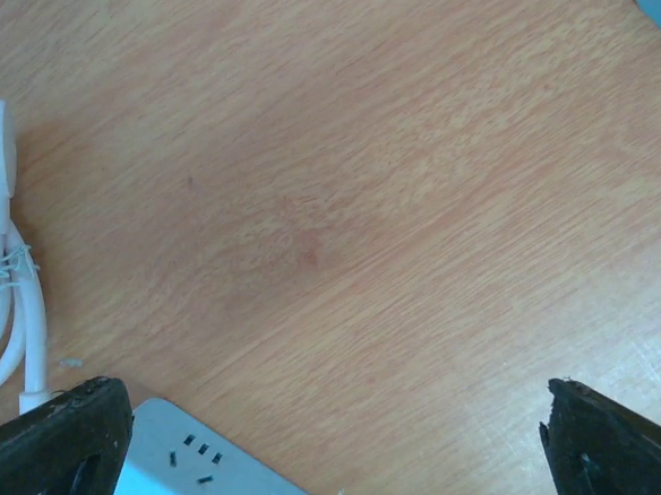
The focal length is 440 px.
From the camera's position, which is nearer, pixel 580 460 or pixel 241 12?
pixel 580 460

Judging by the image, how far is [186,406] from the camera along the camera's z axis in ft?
0.599

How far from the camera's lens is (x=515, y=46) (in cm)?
16.9

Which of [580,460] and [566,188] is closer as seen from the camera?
[580,460]

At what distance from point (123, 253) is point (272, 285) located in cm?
6.3

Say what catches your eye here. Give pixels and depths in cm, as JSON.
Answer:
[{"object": "pale grey power strip", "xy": [217, 471], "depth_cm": 16.4}]

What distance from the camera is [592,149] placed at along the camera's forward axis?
16.9 centimetres

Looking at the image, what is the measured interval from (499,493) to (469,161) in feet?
0.438

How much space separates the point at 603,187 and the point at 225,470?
181 millimetres

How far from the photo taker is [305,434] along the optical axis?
18.0 cm

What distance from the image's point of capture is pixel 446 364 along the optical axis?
0.576 feet

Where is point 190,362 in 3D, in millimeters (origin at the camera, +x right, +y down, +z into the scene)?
(-58, 47, 182)

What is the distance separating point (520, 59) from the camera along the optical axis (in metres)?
0.169

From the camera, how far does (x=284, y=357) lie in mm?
180

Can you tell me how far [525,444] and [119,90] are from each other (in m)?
0.217

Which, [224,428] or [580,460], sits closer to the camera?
[580,460]

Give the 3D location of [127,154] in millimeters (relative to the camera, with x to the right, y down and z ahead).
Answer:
(-83, -38, 181)

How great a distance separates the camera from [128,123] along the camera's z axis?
0.591 ft
